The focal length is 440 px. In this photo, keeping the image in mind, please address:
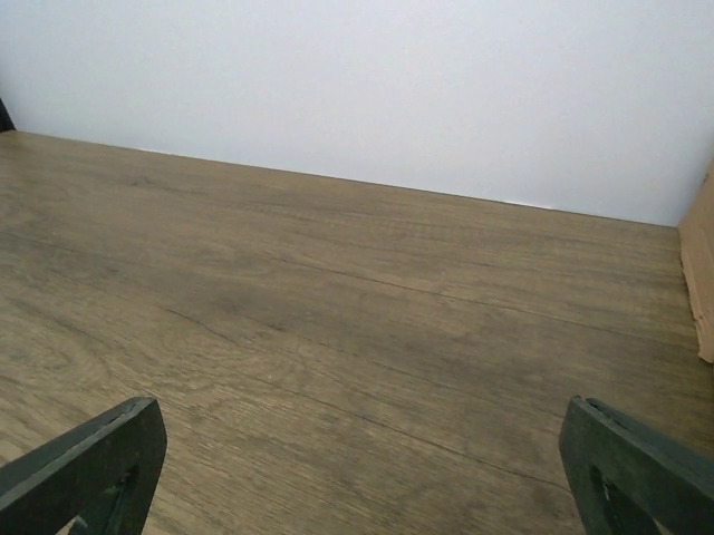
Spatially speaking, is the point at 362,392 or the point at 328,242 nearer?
the point at 362,392

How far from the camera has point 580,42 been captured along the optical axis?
375mm

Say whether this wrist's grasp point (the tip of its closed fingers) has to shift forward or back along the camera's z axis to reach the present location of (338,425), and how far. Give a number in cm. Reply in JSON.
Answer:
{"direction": "forward", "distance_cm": 14.0}

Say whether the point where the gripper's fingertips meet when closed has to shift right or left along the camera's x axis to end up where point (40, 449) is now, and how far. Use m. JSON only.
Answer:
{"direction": "left", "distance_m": 0.052}

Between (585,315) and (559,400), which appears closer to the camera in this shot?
(559,400)

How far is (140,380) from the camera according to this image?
0.27 metres

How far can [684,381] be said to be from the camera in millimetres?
250

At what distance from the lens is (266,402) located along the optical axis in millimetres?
250

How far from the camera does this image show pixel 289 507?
0.655 ft

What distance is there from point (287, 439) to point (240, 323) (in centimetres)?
10.2

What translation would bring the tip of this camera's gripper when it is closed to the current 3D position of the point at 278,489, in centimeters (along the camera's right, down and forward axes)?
(-3.8, 7.2, 11.2)

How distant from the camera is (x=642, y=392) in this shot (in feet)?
0.80

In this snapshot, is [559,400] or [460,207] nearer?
[559,400]

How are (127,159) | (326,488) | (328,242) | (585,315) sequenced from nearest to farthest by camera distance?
(326,488), (585,315), (328,242), (127,159)

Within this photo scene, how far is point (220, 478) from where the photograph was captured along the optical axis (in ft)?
0.70

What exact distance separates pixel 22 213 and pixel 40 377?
0.28 metres

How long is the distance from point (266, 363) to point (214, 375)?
0.03 meters

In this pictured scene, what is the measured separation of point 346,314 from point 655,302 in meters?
0.22

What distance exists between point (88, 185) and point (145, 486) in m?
0.53

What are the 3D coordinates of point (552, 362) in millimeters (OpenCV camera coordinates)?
(121, 58, 265)

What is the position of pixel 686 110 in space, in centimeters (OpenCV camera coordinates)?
(28.6, -13.5, 37.2)

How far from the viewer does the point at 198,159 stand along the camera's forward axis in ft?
1.88

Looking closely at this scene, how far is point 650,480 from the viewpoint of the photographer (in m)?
0.07

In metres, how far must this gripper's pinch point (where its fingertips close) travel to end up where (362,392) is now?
0.16

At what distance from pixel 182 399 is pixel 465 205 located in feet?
1.03

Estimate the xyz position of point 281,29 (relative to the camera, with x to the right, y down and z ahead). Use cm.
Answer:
(-8.0, -26.1, 47.4)

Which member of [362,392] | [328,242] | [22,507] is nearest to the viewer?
[22,507]
